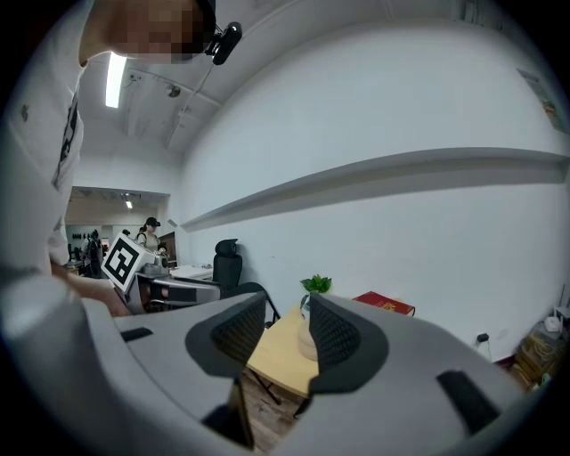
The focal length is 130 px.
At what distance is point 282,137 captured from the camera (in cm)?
86.4

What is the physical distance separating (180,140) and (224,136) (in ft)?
6.314

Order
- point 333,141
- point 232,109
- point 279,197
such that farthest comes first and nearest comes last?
point 232,109, point 279,197, point 333,141

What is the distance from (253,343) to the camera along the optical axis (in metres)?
0.084

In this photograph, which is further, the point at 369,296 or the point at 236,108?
the point at 236,108

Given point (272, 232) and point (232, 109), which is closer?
point (272, 232)

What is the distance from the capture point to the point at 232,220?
1468 millimetres

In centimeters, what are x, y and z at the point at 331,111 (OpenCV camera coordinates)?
(27.9, -71.7, 65.1)

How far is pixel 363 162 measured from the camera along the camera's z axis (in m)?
0.586

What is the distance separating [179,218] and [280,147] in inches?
113.47

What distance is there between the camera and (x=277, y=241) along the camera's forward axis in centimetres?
108.8

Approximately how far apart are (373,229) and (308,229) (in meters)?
0.417

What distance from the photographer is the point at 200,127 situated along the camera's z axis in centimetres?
201.3

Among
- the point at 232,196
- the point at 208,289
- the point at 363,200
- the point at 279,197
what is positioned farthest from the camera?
the point at 232,196

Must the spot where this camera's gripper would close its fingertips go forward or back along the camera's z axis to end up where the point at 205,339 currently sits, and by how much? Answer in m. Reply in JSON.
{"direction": "back", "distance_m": 0.062}

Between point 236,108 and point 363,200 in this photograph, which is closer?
point 363,200

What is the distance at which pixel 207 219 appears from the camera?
190.0cm

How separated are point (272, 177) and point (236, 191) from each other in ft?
1.430

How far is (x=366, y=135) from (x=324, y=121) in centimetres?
28.4

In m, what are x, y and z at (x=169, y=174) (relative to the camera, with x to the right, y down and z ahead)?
(-2.673, -1.236, 2.381)

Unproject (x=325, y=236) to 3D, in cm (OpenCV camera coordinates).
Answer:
(25.5, 5.5, 85.5)

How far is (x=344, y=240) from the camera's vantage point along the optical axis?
2.575 ft

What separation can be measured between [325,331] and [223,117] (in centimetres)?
234.4

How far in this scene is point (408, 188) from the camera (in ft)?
1.862

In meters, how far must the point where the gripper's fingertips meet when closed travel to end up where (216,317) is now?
0.054

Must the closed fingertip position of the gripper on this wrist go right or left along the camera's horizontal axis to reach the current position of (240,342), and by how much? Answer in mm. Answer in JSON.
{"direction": "left", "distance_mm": 23}

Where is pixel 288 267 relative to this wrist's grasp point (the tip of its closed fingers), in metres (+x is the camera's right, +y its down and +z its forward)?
(0.020, 0.258, 0.919)
